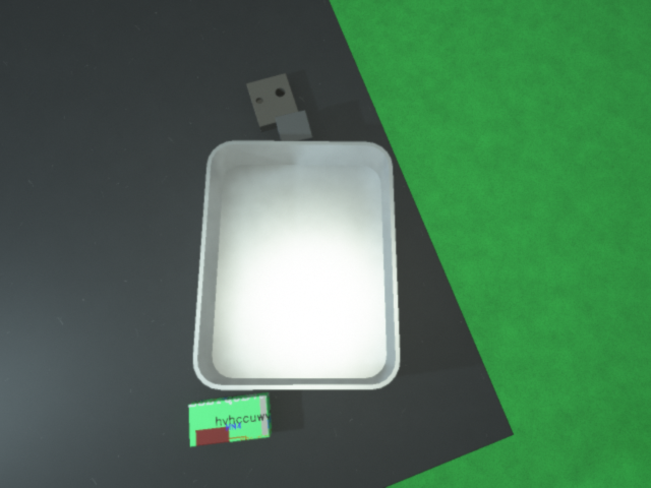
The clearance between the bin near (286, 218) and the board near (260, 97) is 4.2cm.
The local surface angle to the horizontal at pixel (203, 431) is 0°.
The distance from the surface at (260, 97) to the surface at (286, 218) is 16.2cm.
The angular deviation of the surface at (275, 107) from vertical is 90°.
